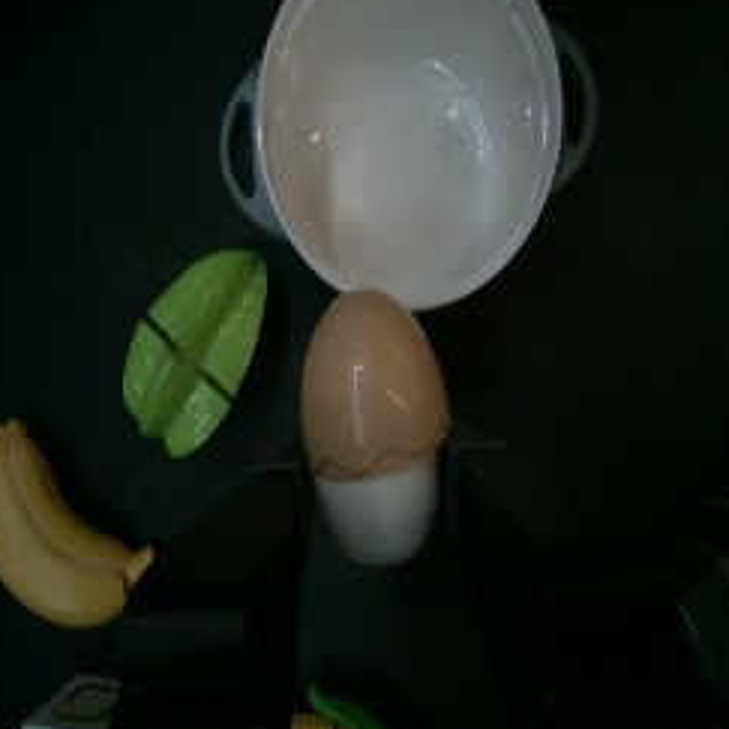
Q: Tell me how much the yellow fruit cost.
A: I can't tell its price from the photo.
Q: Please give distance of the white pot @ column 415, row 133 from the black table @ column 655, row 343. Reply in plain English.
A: It comes to 13.9 centimetres.
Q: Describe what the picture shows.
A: A gripper's dark jaws are on either side of a brown and white toy egg, near a white pot with grey handles, a green toy vegetable and a yellow toy banana on a dark surface.
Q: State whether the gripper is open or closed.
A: Open, around an object
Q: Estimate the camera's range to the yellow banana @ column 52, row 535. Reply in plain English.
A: Somewhere near 20.9 centimetres.
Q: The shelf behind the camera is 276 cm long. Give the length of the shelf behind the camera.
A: 276 cm
